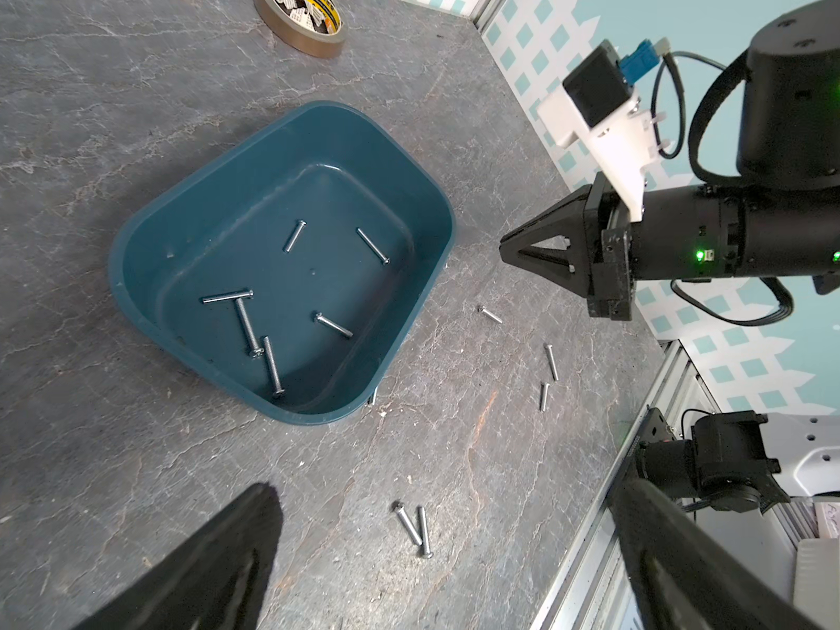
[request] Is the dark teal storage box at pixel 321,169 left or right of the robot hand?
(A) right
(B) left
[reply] B
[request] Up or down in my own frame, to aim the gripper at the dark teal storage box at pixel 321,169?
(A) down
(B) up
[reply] B
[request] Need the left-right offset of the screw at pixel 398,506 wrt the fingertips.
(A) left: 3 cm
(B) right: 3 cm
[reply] A
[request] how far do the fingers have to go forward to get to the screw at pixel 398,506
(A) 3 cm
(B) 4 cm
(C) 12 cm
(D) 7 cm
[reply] C
